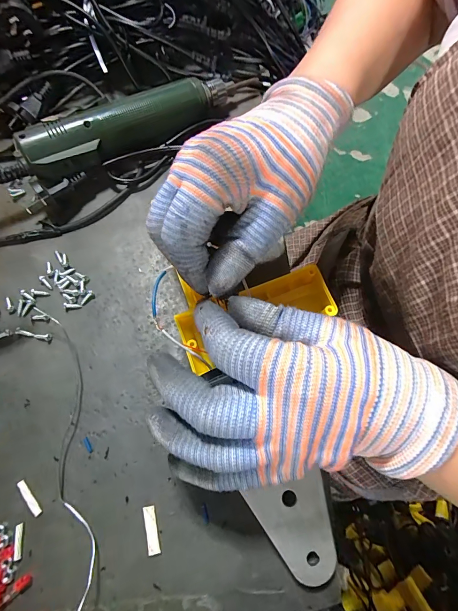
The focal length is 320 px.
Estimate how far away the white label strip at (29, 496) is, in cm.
21.6
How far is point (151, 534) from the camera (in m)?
0.21
